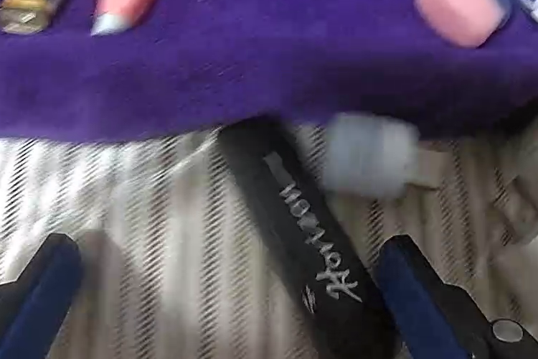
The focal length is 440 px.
The purple towel at (271, 54): which way does the pink eraser have to move to get there, right or left?
Answer:
Left
If the robot picked up the small white plug, would it need to carry it left or right to reach the pink eraser?
Answer:
Right
With the purple towel at (271, 54) as the fixed target, is the small white plug moved down or up in the image?
Answer:
Up
Does the small white plug exceed the width that fits between gripper fingers opened to 4 cm? True or false?
Answer:
False
How far should the purple towel at (271, 54) move left/right, up/down and forward/back, in the camera's frame, to reach where the black case at (318, 256) is? Report lengths in cm.
Answer:
Right by 1.2 cm / down by 5.0 cm / back by 0.1 cm
On screen, must the black case at (318, 256) move down or up to reach the pink eraser?
Answer:
Up
